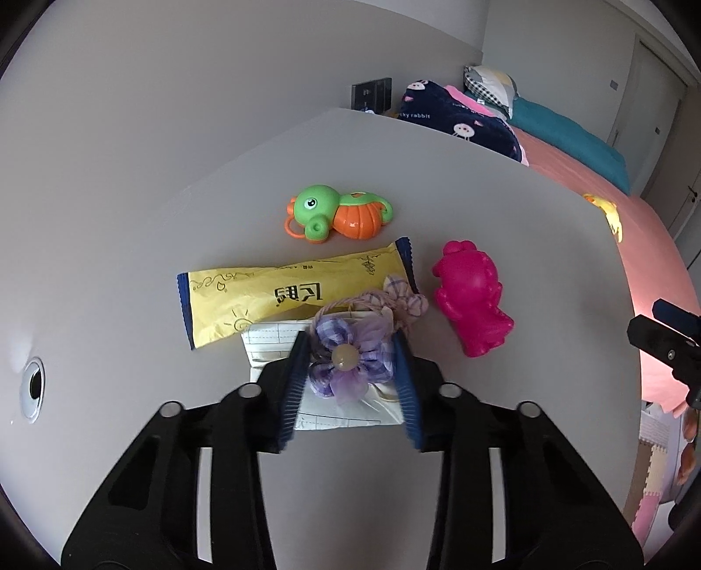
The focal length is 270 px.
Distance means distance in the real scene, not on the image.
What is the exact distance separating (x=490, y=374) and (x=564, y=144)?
1956 millimetres

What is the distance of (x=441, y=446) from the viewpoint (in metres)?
0.065

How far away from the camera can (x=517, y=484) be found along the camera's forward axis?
45 millimetres

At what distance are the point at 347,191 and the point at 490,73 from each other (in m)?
1.830

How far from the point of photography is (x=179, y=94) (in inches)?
6.75

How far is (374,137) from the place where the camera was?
1.051 feet

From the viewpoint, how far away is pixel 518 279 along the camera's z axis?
18.1 cm

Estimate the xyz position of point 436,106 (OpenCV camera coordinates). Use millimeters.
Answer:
(186, -382, 486)

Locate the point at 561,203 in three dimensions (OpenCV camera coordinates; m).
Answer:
(0.272, -0.100, 0.264)

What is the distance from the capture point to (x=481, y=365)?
0.138 metres

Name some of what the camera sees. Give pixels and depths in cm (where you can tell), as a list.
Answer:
- white packet (271, 346): 11.4 cm
- yellow wrapper (281, 291): 13.1 cm
- purple flower hair tie (348, 357)

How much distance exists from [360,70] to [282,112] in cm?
22.2

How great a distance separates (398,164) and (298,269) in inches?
7.75

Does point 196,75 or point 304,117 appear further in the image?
point 304,117

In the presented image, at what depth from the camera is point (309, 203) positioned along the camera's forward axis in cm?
17.8

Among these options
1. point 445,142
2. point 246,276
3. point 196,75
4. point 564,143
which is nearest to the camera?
point 246,276

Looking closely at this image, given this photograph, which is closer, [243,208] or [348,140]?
[243,208]

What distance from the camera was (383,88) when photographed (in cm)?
48.6
